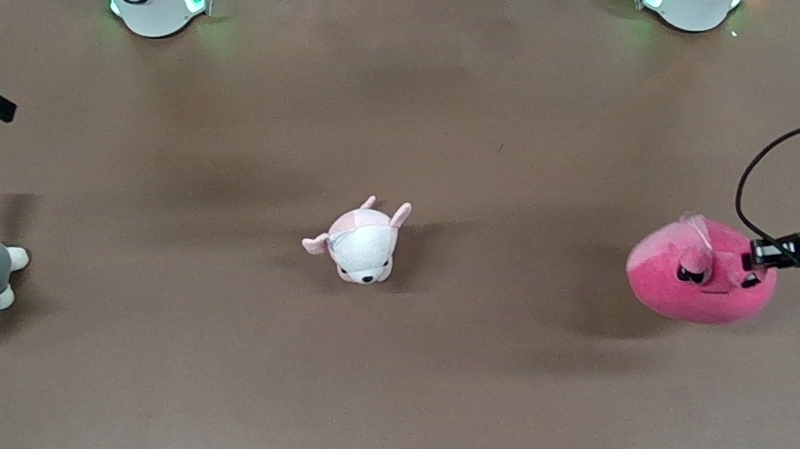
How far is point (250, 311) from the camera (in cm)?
110.0
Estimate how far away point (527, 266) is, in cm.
111.6
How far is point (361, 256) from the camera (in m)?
0.953
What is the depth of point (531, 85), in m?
1.245
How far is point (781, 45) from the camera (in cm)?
126.6
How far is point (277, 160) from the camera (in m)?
1.198
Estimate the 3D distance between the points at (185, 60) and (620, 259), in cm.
89.8
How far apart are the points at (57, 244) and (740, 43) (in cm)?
131.0
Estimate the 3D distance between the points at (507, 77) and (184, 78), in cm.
61.8
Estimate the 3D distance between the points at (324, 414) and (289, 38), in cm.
72.4
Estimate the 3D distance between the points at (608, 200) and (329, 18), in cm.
64.2
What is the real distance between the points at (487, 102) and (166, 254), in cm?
64.0
